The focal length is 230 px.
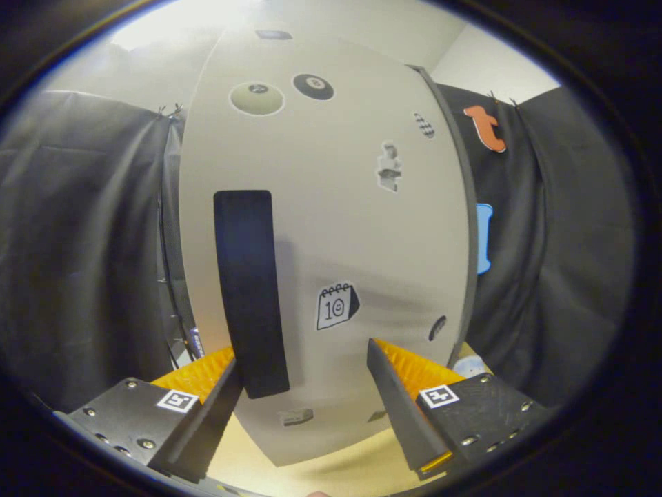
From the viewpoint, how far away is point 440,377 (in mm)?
87

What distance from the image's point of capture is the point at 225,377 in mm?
87

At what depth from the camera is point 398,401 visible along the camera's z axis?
0.079 metres

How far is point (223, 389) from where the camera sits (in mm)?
79

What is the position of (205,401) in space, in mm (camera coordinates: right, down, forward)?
(-52, 75, 63)

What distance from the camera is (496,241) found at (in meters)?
0.710

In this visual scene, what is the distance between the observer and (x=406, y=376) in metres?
0.094

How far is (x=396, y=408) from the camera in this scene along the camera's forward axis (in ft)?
0.254

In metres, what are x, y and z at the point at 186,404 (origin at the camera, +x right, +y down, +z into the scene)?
(-0.055, 0.070, 0.053)

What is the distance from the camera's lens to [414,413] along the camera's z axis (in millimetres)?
61
